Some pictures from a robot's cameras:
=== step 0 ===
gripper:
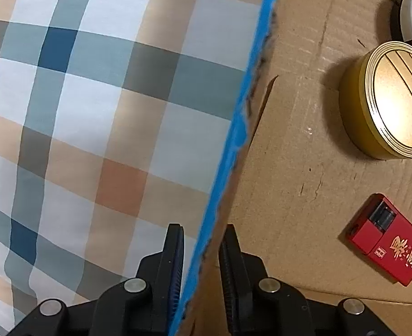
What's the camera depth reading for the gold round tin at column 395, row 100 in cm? 11.5 cm
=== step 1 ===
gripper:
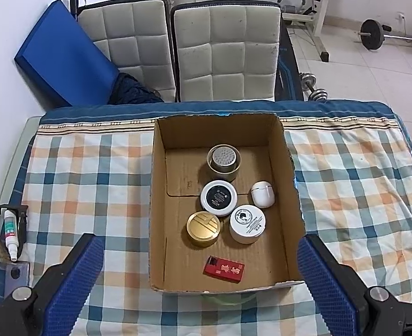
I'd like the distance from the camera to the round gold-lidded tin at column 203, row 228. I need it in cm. 52.2 cm
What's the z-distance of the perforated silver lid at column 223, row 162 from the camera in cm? 56.1 cm
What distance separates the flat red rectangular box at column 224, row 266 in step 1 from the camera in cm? 50.0 cm
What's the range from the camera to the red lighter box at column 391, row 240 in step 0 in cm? 14.1 cm
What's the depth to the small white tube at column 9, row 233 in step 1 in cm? 51.6 cm
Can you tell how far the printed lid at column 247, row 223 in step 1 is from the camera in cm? 51.4 cm
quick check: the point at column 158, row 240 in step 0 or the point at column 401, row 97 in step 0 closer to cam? the point at column 401, row 97 in step 0
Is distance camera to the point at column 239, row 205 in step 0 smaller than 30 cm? yes
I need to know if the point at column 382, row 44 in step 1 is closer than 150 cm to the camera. no
